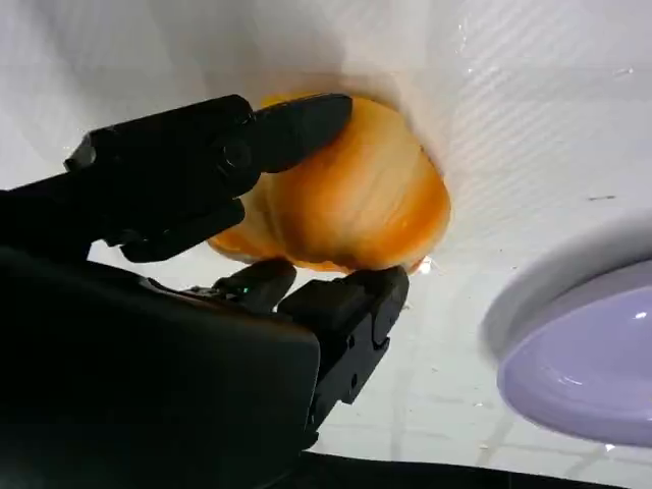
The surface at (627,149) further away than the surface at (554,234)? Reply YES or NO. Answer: NO.
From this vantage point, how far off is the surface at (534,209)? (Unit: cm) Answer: 17.0 centimeters.
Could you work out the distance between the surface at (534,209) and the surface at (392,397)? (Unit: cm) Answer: 21.9 centimeters.
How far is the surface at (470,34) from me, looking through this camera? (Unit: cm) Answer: 12.6 centimeters.
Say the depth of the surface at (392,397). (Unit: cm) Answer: 33.3 centimeters.
